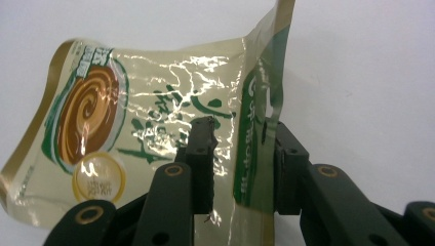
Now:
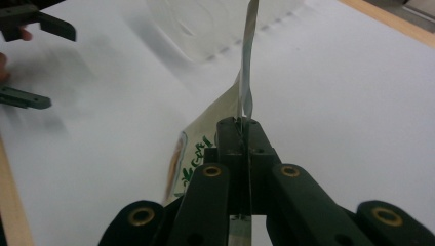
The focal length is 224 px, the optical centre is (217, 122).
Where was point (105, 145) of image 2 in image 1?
out of view
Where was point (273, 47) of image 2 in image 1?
out of view
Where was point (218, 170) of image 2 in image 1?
on the gripper
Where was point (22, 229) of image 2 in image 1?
out of view
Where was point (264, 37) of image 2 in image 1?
out of view
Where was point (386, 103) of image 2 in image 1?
out of view
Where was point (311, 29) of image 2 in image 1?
out of view
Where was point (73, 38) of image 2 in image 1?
out of view
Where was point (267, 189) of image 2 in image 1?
on the gripper
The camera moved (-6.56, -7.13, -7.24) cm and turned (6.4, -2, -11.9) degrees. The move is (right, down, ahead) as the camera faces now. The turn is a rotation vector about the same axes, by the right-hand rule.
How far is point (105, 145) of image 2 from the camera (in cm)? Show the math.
In image 1: out of view, so can't triangulate
Estimated depth ≈ 25.5 cm
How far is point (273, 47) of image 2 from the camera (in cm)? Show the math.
In image 1: out of view, so can't triangulate
Estimated depth ≈ 31.2 cm
